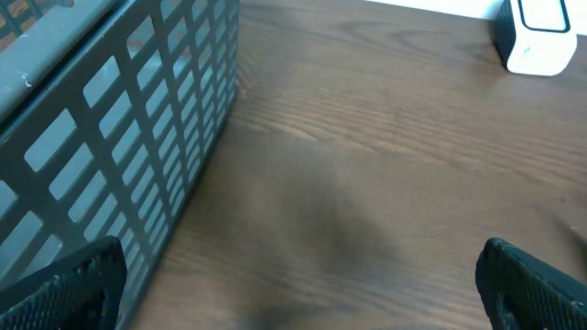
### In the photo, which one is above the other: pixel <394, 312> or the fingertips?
the fingertips

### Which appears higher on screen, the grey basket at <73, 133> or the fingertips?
the grey basket at <73, 133>

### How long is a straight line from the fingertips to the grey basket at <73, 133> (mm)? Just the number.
115

